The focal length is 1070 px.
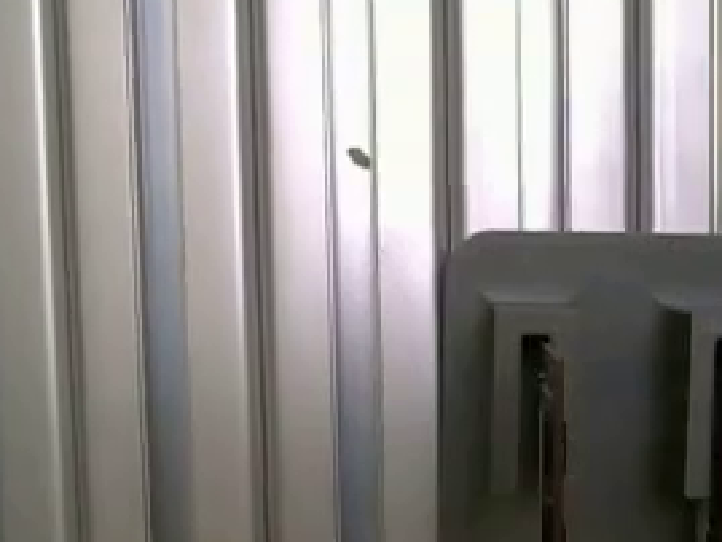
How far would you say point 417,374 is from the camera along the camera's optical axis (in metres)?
0.221

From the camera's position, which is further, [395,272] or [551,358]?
[395,272]

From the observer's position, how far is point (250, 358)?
22.4 centimetres

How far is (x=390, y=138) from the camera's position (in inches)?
8.77

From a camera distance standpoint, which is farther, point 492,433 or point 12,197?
point 12,197

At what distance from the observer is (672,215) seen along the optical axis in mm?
217

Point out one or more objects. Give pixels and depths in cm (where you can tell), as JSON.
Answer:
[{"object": "grey tray", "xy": [688, 275], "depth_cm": 20.8}, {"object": "ram", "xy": [551, 492]}]

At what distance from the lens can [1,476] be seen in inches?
8.98

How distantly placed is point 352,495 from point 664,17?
0.390 feet

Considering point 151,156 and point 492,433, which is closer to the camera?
point 492,433

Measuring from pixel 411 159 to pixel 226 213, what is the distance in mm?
40

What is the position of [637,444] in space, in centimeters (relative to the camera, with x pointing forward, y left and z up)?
(20.8, -5.6, -3.5)

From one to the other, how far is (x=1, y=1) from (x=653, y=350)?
5.90 inches

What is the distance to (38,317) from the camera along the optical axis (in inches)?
8.97

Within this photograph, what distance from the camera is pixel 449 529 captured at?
0.216m

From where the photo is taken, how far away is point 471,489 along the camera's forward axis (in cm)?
21.4

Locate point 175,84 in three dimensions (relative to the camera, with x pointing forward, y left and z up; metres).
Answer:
(0.227, 0.037, 0.038)
